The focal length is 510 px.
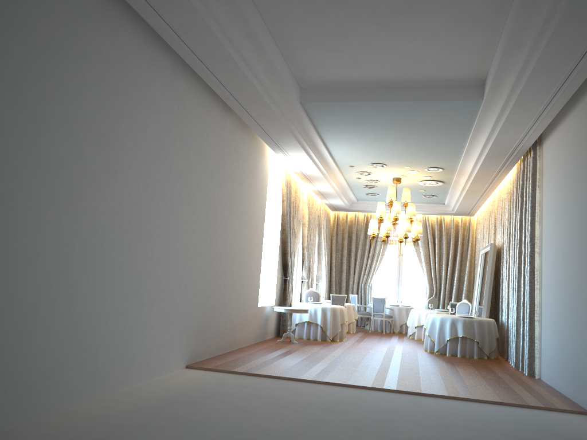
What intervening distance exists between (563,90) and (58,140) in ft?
19.9

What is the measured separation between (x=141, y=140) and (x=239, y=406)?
3.23 m

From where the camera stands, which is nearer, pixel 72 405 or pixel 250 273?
pixel 72 405

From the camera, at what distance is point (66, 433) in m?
4.15

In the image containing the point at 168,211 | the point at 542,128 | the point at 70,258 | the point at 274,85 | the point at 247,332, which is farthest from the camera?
the point at 247,332

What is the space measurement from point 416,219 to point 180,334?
40.8 ft

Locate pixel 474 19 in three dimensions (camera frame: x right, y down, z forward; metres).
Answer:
(2.14, -2.38, 6.01)

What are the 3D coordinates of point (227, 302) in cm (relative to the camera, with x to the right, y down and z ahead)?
(-117, 147, 909)

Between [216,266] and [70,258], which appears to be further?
[216,266]

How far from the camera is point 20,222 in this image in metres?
4.23

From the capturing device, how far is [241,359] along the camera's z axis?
844cm

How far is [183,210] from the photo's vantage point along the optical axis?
23.6 feet

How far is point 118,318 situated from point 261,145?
18.9 feet

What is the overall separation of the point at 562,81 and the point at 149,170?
5.26m

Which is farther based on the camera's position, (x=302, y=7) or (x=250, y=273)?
(x=250, y=273)

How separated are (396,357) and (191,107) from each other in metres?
6.31

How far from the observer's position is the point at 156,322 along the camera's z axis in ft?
21.5

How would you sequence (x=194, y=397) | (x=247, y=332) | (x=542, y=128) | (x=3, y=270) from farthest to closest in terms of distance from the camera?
(x=247, y=332) → (x=542, y=128) → (x=194, y=397) → (x=3, y=270)

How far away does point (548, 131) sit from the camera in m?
8.82

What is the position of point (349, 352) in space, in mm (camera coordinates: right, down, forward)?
(1152, 2708, 10372)

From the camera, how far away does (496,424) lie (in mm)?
5451

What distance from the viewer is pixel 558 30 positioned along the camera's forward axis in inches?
205

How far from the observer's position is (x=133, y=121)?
19.2 ft
